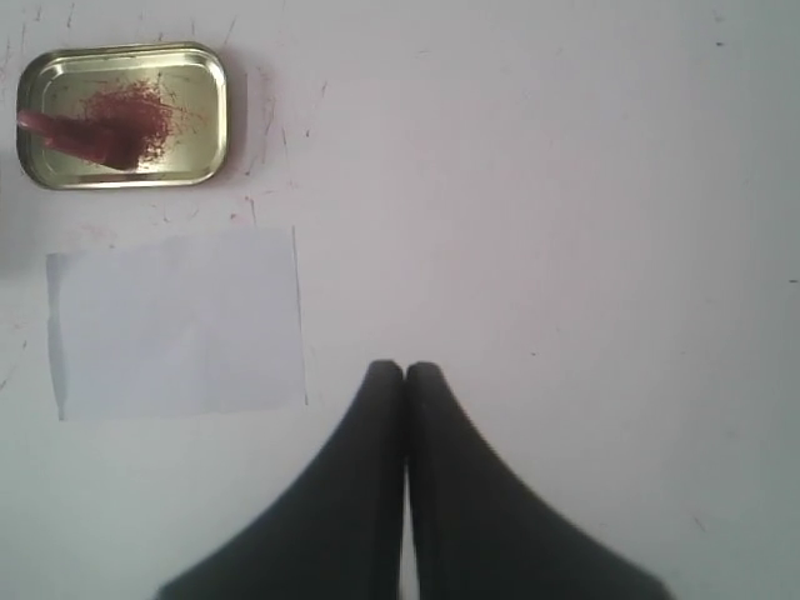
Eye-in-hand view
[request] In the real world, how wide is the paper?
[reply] 10.5 centimetres.
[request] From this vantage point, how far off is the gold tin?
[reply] 39.1 centimetres.
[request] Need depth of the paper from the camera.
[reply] 37.3 centimetres.
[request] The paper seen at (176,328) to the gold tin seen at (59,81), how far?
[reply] 17.4 centimetres.
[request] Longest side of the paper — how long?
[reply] 15.7 centimetres.
